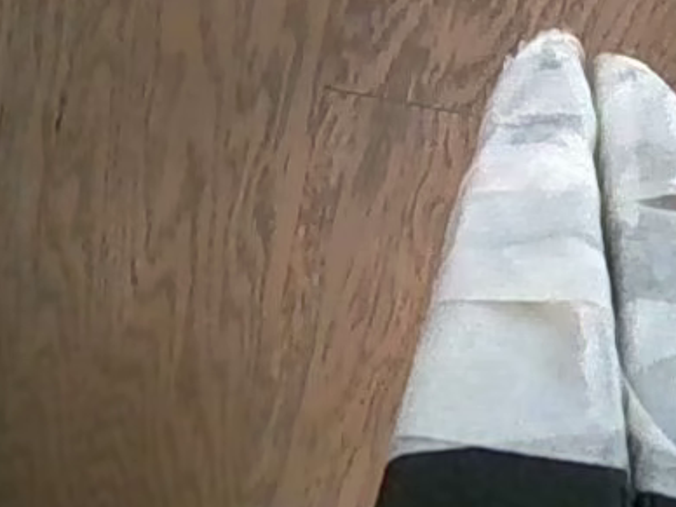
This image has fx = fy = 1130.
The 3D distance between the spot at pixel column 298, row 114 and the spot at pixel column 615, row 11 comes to 18 centimetres.
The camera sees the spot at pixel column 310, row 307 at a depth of 61 centimetres.
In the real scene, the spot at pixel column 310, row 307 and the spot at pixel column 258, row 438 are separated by 8 centimetres, point to point.
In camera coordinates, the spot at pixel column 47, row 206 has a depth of 62 centimetres.
